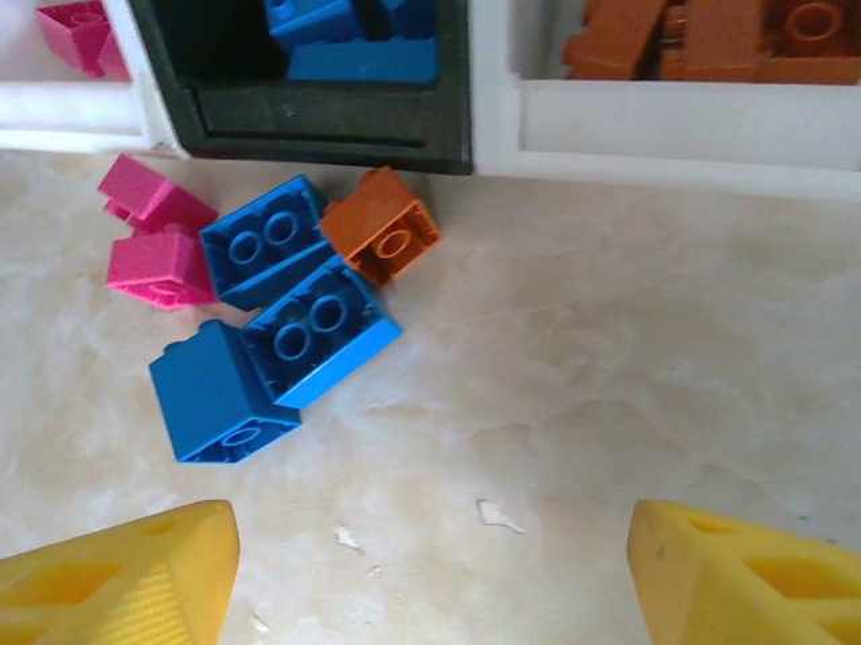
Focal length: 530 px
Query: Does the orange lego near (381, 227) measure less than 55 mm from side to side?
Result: yep
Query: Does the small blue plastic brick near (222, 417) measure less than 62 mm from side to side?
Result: yep
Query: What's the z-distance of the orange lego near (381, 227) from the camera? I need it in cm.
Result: ~17 cm
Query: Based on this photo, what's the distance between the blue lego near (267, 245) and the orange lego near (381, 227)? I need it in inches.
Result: ~2 in
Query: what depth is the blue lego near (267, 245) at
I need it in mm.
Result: ~198 mm
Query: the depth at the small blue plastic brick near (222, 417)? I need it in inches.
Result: ~7 in
